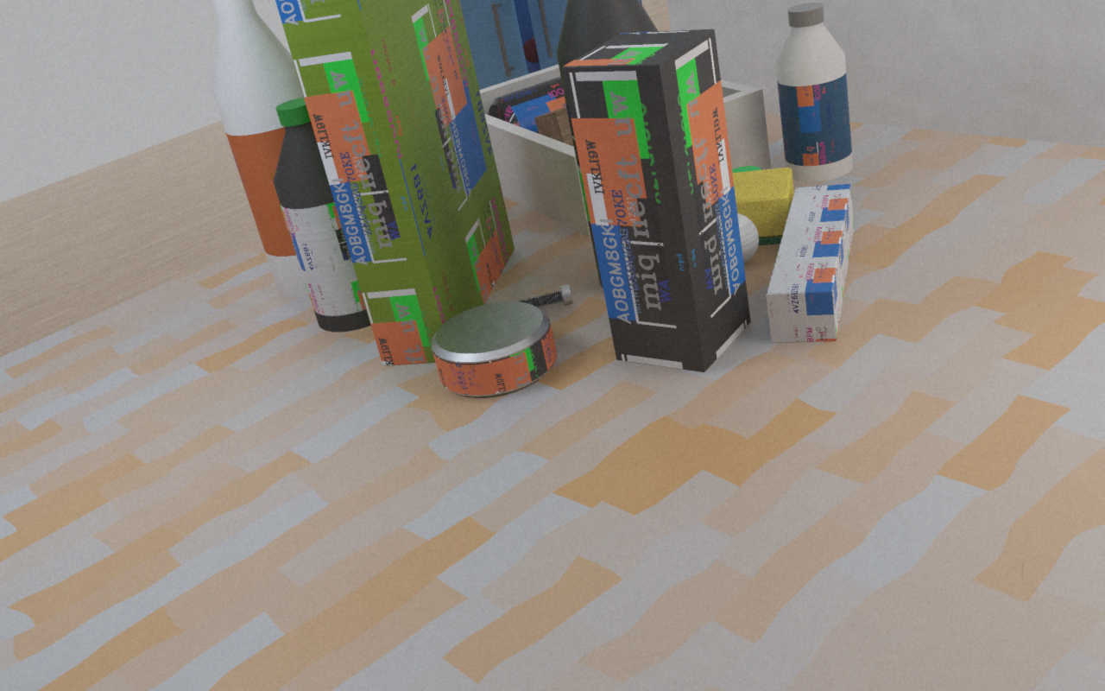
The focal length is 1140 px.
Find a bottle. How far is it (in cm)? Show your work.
Location: (813, 98)
Opposite edges: (778, 95), (846, 89)
Size in the image = √((846 - 778)² + (95 - 89)²) = 68 px
True size ≈ 5.8 cm
Depth = focal length × true size / size in the image = 1140 × 5.8 / 68 = 97.2 cm
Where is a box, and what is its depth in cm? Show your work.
Location: (660, 195)
Opposite edges: (636, 33), (678, 368)
Size in the image = √((678 - 636)² + (368 - 33)²) = 338 px
True size ≈ 21.9 cm
Depth = focal length × true size / size in the image = 1140 × 21.9 / 338 = 73.9 cm
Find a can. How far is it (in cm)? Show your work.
Location: (494, 349)
Opposite edges: (436, 364), (553, 335)
Size in the image = √((553 - 436)² + (364 - 335)²) = 121 px
True size ≈ 8.2 cm
Depth = focal length × true size / size in the image = 1140 × 8.2 / 121 = 77.3 cm
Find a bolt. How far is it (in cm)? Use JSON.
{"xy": [552, 297], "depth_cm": 88.4}
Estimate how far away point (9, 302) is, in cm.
376.5
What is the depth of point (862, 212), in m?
0.938
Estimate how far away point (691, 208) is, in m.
0.714
